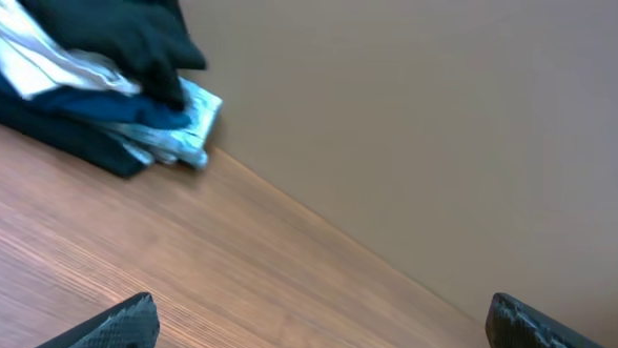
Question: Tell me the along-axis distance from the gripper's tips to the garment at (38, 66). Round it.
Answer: The garment at (38, 66) is 27 centimeters ahead.

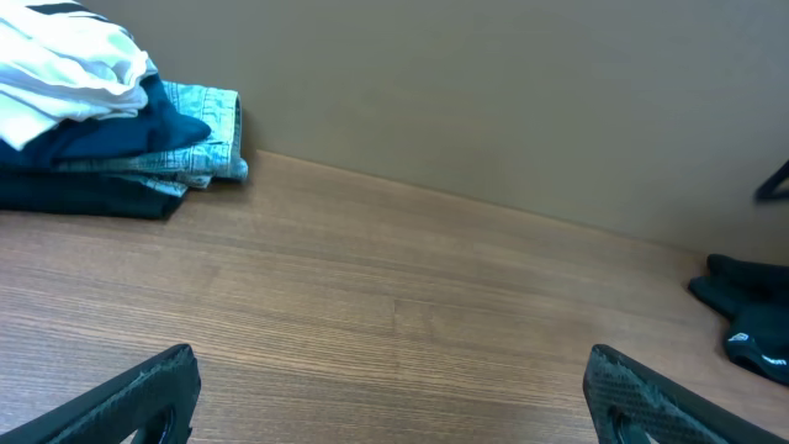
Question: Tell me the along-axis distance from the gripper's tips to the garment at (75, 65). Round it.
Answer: The garment at (75, 65) is 28 centimeters ahead.

